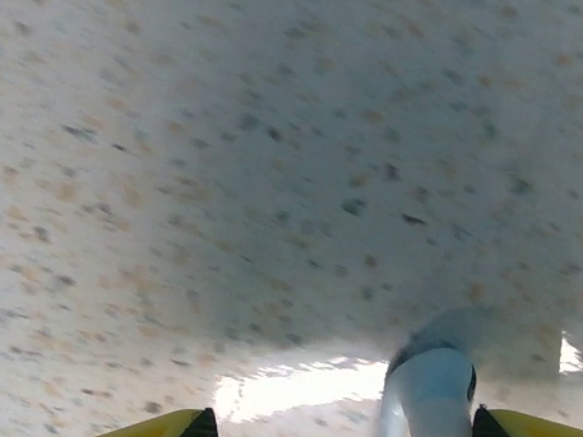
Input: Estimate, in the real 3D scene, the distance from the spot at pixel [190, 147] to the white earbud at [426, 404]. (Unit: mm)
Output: 69 millimeters
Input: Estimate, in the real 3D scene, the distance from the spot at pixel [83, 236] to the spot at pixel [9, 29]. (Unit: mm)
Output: 44 millimeters
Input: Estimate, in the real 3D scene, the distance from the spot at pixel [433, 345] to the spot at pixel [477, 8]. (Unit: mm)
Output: 65 millimeters
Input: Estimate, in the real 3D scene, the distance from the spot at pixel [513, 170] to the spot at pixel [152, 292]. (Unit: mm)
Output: 81 millimeters
